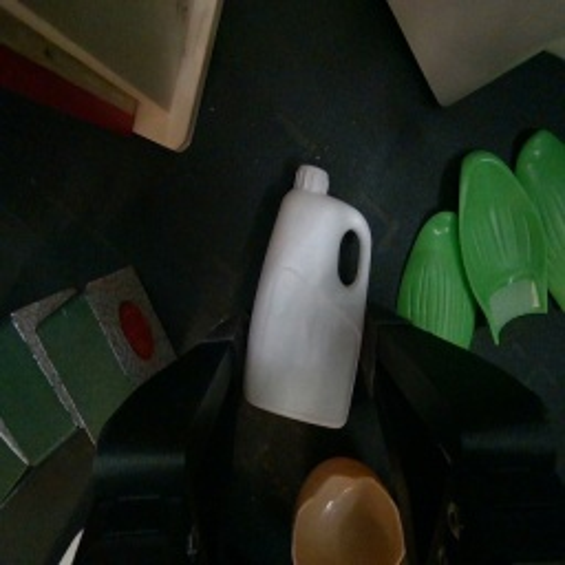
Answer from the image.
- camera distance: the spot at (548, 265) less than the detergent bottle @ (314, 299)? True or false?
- False
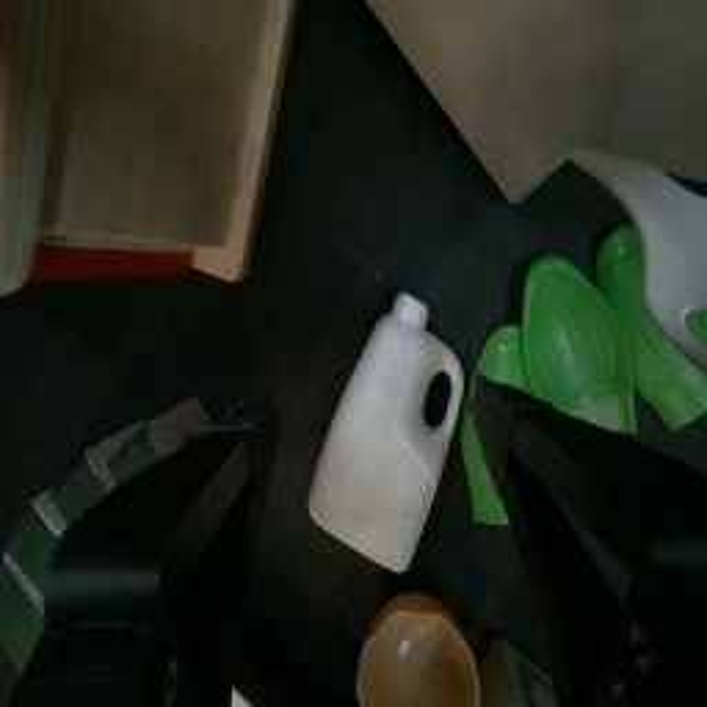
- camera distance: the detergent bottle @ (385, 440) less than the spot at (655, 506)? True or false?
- False
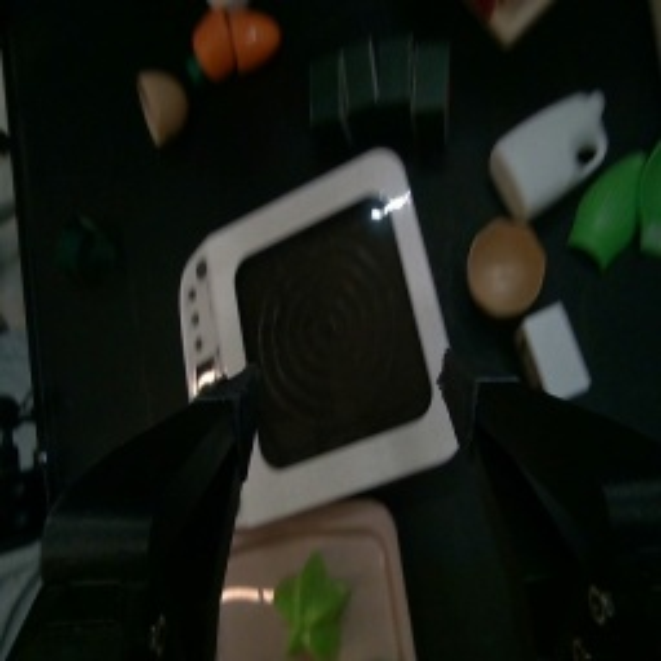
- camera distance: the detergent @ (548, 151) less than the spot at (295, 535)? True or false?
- True
